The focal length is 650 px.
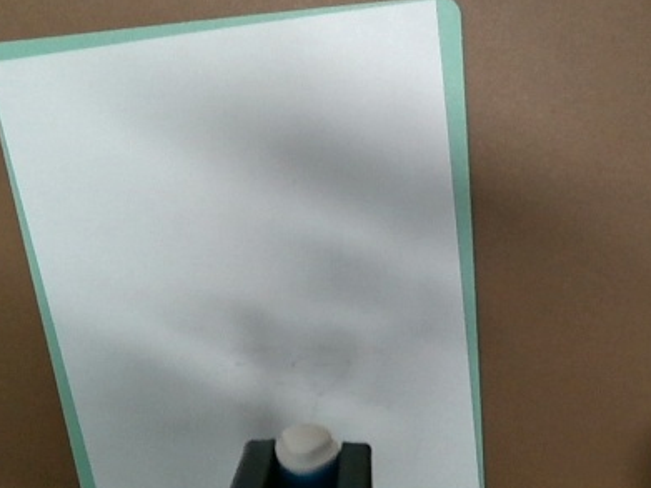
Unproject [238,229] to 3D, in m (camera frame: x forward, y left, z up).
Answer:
(0.320, 0.042, 0.007)

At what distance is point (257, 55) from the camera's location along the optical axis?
0.300 metres

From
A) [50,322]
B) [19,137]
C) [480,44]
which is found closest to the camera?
[480,44]

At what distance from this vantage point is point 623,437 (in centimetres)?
33.3

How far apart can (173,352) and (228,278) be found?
0.050 meters

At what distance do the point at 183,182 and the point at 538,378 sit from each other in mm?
205

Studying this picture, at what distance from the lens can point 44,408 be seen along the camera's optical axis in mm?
352

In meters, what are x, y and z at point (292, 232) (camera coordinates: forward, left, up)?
(0.318, 0.016, 0.006)

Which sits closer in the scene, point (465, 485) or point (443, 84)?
point (443, 84)

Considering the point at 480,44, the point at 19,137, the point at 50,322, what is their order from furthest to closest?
the point at 50,322 → the point at 19,137 → the point at 480,44

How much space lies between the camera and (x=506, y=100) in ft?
0.976

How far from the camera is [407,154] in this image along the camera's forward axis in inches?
12.02

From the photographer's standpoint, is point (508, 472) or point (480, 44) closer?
point (480, 44)

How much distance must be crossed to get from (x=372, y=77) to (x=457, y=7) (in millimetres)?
49

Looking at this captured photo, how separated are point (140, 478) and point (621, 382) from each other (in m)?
0.264

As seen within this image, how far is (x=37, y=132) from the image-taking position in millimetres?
316

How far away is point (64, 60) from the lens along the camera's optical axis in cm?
30.7

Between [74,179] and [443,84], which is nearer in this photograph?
[443,84]

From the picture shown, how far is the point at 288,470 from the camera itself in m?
0.146

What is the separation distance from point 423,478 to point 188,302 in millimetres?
157

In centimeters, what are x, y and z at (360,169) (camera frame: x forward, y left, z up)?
(30.8, -1.7, 3.6)

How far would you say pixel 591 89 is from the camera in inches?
11.55

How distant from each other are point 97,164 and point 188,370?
0.114 m
